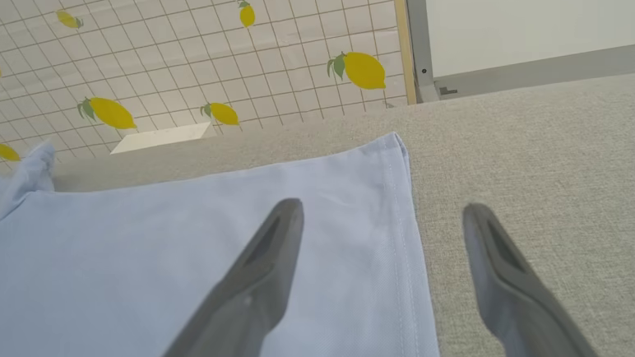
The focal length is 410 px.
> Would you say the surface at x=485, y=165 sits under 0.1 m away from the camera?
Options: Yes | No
No
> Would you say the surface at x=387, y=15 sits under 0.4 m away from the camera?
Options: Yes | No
No
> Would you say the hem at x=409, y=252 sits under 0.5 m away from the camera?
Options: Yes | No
Yes
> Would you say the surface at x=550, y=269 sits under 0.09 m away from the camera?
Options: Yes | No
No
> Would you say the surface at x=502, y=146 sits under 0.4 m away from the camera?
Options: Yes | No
Yes
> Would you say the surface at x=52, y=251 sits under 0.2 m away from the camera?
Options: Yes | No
No
